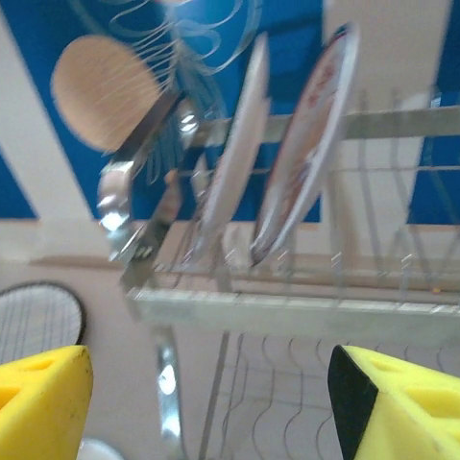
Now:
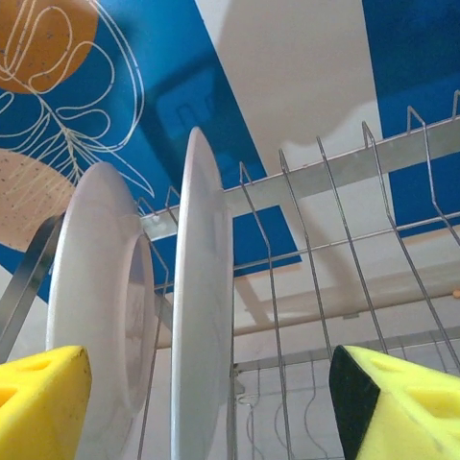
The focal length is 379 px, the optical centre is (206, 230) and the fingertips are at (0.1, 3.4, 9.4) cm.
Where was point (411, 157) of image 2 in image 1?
[454, 128]
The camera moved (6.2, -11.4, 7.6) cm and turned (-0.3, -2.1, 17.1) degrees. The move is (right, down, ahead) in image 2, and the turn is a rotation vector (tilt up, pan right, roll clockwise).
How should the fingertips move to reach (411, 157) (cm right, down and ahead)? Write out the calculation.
Match in image 1: (454, 128)
Lens distortion: small
Without the rotation = (454, 128) rotated by (0.3, 2.1, -17.1) degrees = (432, 51)
Disparity in y = 51 - 157 = -106 px
Pixels from centre = 51 - 230 = -179 px
Depth = (focal length * move down - pixels from centre * move ahead) / disparity = (379 * (-11.4) - (-179) * 7.6) / (-106) = (-4320.6 - (-1360.4)) / (-106) = -2960.2 / (-106) = 27.9 cm
Right of the camera ~ 15.3 cm
Down from the camera ~ -5.5 cm
Offset = (right, down, depth) - fingertips = (15.3, -5.5, 27.9) - (0.1, 3.4, 9.4) = (15.2, -8.9, 18.5) cm
Between the fingers? no
